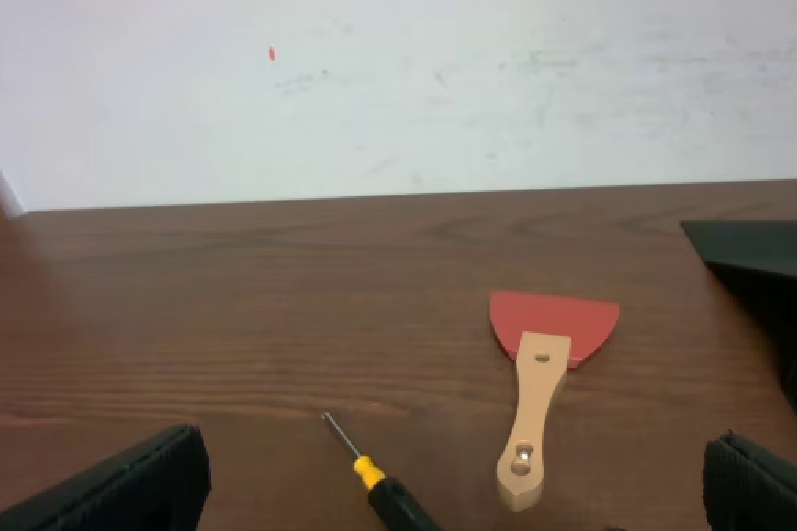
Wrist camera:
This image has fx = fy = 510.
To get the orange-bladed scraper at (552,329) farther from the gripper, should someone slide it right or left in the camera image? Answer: right
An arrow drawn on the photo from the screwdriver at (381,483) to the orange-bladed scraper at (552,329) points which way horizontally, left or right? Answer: right
